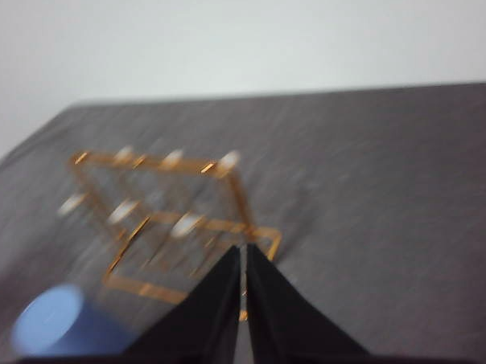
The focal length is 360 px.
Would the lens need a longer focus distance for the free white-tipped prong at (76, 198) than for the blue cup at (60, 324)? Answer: yes
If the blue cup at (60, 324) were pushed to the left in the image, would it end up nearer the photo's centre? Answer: no
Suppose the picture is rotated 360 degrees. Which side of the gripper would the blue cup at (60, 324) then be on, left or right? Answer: left
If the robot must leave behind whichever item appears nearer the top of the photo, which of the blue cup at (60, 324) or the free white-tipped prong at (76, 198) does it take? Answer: the blue cup
